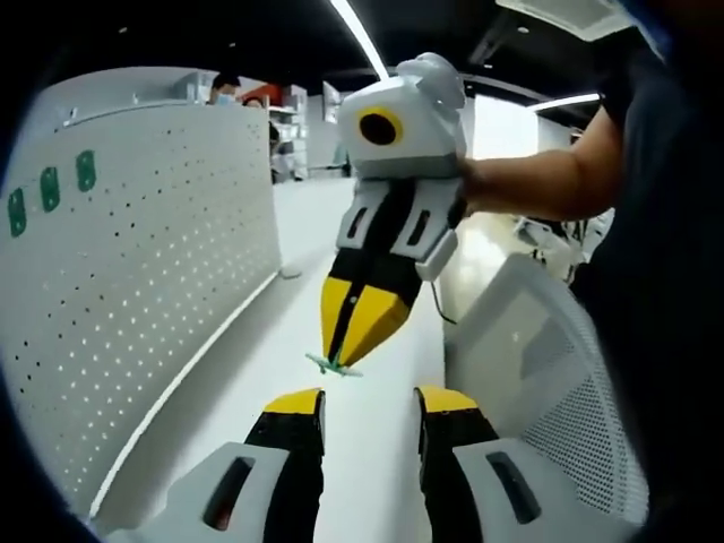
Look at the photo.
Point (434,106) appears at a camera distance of 0.104 meters.
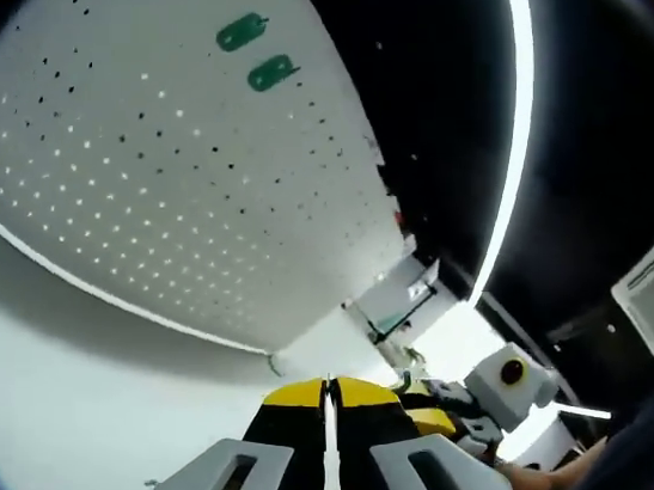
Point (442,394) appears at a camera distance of 0.155 meters.
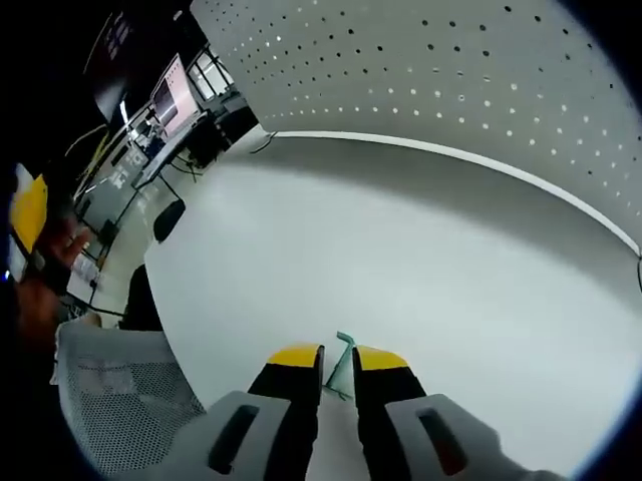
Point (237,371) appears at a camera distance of 0.149 meters.
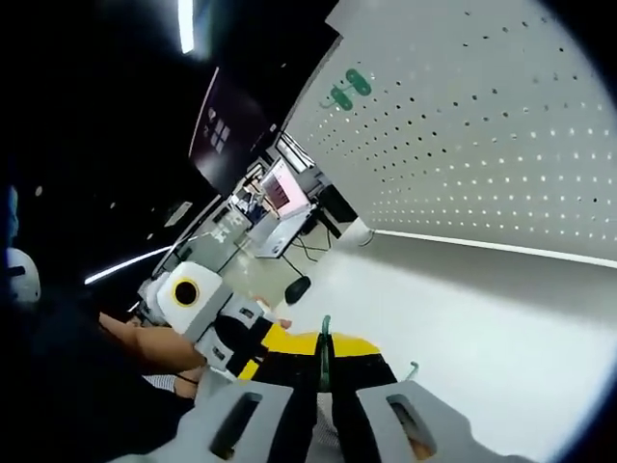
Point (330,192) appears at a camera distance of 2.618 meters.
